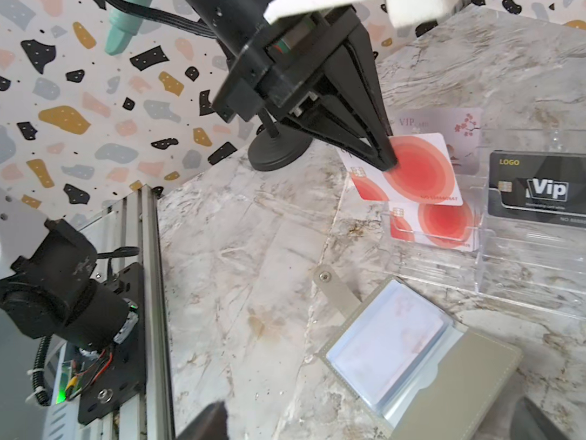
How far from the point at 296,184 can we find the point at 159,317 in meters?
0.237

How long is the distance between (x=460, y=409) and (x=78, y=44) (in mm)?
690

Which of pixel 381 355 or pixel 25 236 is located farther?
pixel 25 236

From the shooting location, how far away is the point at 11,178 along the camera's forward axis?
699mm

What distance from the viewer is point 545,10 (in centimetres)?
54.0

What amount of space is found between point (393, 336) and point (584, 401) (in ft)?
0.486

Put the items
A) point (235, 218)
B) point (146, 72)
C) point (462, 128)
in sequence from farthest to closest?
point (146, 72), point (235, 218), point (462, 128)

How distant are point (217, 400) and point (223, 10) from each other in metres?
0.319

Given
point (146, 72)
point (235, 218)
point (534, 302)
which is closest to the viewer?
point (534, 302)

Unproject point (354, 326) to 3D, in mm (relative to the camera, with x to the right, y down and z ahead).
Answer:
(60, 94, 341)

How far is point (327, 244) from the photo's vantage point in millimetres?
438

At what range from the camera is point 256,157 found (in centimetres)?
61.4

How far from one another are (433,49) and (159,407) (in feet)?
2.125

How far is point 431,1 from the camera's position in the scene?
135 mm

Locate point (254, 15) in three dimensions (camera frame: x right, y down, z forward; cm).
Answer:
(-1.8, -9.8, 19.3)

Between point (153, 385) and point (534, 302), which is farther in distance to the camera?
point (153, 385)

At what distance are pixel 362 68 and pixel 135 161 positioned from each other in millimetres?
614

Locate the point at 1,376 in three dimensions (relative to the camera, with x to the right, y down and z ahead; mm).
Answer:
(-360, 186, 557)

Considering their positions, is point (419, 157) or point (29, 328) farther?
point (29, 328)

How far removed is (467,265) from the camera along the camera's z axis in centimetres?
33.0

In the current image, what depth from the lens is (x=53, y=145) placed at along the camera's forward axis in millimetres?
690

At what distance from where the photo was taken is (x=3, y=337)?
0.619m

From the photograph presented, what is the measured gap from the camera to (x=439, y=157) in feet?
0.753
